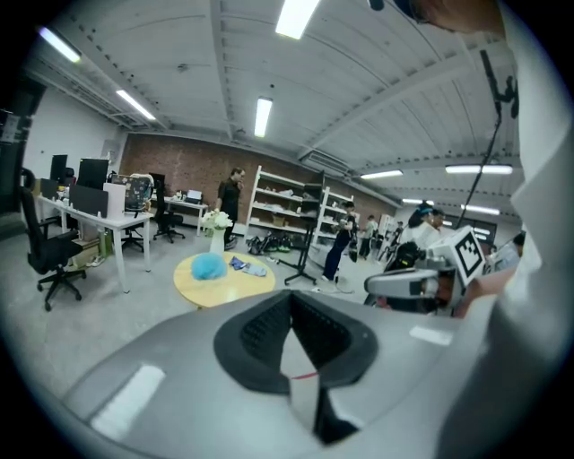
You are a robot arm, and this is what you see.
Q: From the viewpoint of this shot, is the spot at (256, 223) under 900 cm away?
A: Yes.
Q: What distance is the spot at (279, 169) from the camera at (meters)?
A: 4.072 m.
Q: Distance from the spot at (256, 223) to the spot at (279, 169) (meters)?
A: 1.882 m.
